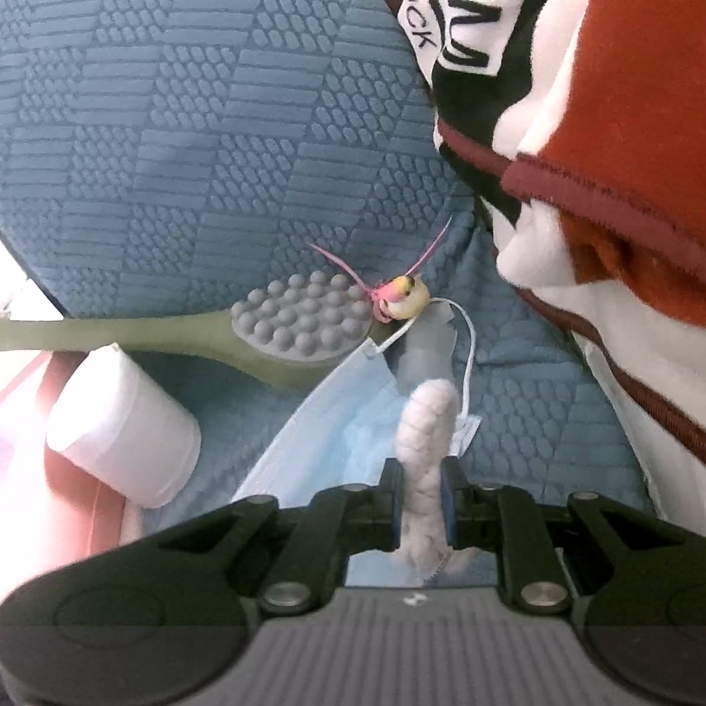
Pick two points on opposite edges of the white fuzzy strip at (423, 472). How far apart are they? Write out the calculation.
Real span ≈ 6.6 cm
Edge pixels: (419, 575), (428, 380)
Span in pixels = √((428 - 419)² + (575 - 380)²) = 195 px
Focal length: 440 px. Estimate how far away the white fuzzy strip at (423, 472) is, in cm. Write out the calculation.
Depth = focal length · real span / span in pixels = 440 · 6.6 / 195 = 14.9 cm
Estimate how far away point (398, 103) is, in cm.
25.6
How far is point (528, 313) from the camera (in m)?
0.286
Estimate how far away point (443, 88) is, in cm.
20.0
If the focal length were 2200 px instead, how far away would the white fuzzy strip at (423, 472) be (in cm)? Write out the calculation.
Depth = focal length · real span / span in pixels = 2200 · 6.6 / 195 = 74.5 cm
